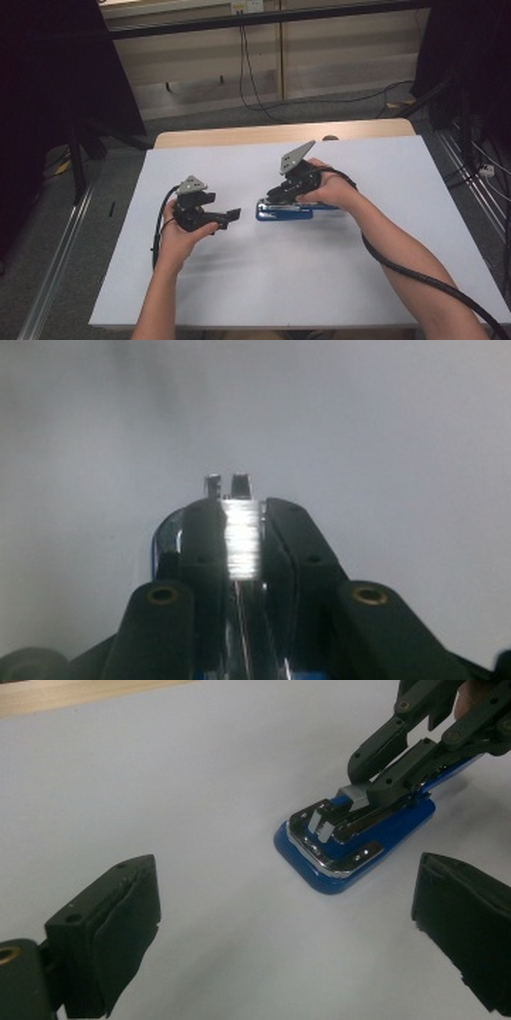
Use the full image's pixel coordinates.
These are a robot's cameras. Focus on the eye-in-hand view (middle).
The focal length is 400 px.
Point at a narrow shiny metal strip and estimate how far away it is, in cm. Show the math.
Pixel: (241, 539)
Endpoints: (240, 500), (240, 580)
Size in pixels = 580 - 500 = 80 px
Physical size: about 2.0 cm
Depth = focal length * physical size / size in pixels = 400 * 2.0 / 80 = 10.0 cm
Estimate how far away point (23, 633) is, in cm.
14.4
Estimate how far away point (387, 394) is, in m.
0.20
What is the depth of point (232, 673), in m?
0.09
